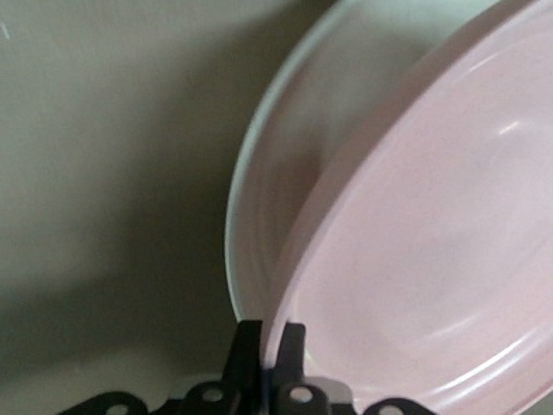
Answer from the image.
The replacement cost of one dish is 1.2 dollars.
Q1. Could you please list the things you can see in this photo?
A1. A pink dish, a paler dish behind it, and black gripper fingers are in view against a plain greyish surface.

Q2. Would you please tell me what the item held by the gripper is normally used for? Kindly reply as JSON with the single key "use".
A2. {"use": "holding or serving food"}

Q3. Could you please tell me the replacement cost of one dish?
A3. 1.2 dollars

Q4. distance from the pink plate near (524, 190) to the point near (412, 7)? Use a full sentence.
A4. A string stretched from the pink plate near (524, 190) to the point near (412, 7) would measure 7.6 cm.

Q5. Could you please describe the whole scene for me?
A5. A black gripper at the bottom of the view is at the rim of a glossy pale pink dish. Another pale dish sits behind it, partly hidden. The background is a plain greyish surface with a dark shadow across it.

